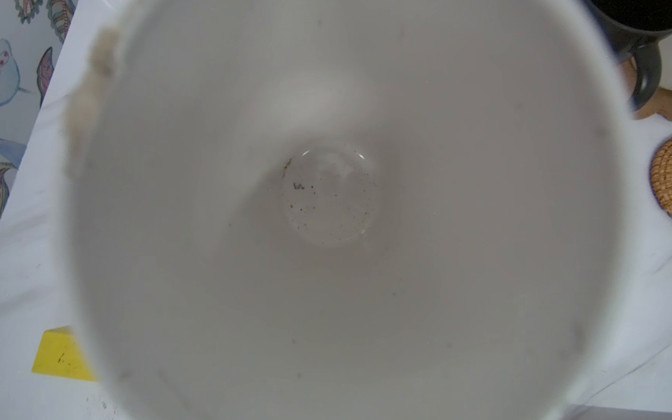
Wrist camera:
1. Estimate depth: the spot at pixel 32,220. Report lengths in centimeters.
25.5 centimeters.
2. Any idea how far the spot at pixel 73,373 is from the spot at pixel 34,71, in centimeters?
37.0 centimeters.
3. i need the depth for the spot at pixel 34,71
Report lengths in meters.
0.320 meters.
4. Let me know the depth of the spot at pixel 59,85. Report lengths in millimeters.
284 millimeters.
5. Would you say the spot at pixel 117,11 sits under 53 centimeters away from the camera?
Yes.
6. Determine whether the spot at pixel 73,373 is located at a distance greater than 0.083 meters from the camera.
Yes.
